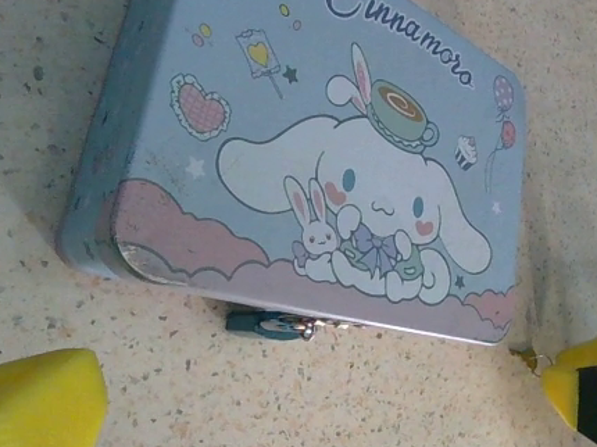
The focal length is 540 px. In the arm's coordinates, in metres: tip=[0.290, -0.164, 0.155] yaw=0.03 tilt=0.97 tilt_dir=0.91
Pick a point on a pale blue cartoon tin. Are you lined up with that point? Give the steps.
Pale blue cartoon tin: pixel (306, 147)
Going straight down, the gripper lands at: (105, 334)
Error right in the image ≈ 0.034 m
Error up in the image ≈ 0.062 m
Image right, in the arm's axes = (cos(yaw), sin(yaw)) = (cos(0.03), sin(0.03)) = (1.000, 0.030)
Image up, in the arm's axes = (-sin(yaw), cos(yaw)) = (-0.030, 1.000)
Move = error right × image right + error up × image up = 0.034 × (1.000, 0.030) + 0.062 × (-0.030, 1.000) = (0.032, 0.063) m
New position = tip + move = (0.290, -0.164) + (0.032, 0.063) = (0.322, -0.101) m
Distance to move = √(0.032² + 0.063²) = 0.071 m
Lined up (within 0.02 m)? 0.071 ≥ 0.02, so no
